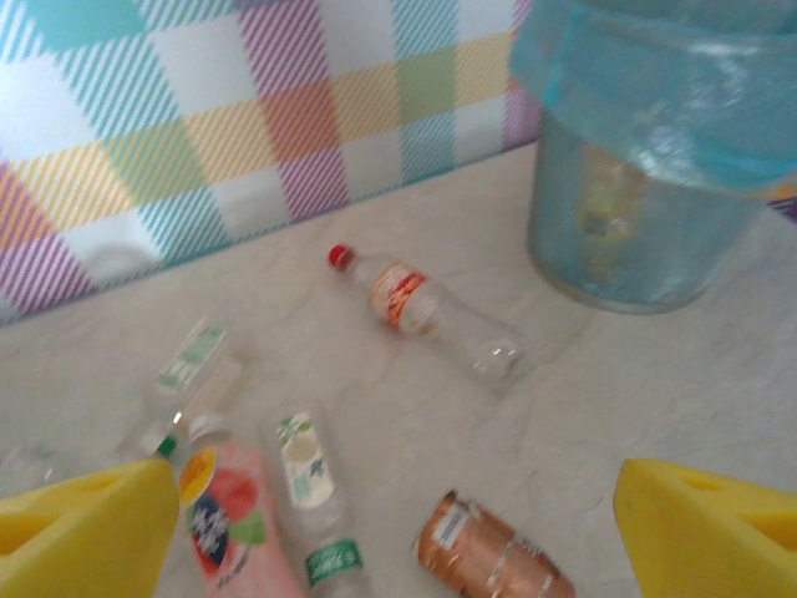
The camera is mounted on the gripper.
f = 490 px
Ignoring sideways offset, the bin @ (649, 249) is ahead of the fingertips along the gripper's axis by 36.2 cm.
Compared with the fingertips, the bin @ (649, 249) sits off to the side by 24.2 cm to the right.
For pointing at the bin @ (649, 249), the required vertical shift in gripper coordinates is down.
